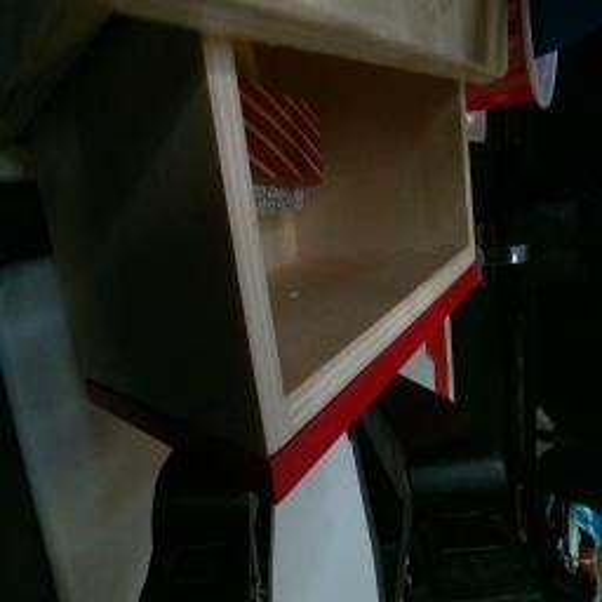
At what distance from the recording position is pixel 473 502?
71mm

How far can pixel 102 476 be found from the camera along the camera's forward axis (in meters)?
0.117

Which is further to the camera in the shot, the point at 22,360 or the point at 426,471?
the point at 22,360

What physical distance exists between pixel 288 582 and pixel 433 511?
0.467 feet

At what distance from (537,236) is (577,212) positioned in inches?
2.05

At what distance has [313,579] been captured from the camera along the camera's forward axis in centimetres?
19.9

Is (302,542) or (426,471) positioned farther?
(302,542)

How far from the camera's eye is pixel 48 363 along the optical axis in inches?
4.19

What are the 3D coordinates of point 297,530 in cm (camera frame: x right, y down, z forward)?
(-0.2, 8.8, 19.0)

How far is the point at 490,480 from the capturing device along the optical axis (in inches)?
2.81

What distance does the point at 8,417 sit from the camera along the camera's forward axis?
0.331 feet

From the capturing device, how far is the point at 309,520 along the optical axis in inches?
7.69

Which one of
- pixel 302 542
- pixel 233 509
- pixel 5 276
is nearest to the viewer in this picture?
pixel 233 509

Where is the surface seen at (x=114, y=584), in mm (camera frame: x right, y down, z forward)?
(-62, 70, 121)

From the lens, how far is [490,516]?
7.1 centimetres

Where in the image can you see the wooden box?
[353, 262]

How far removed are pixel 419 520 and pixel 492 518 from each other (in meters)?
0.014
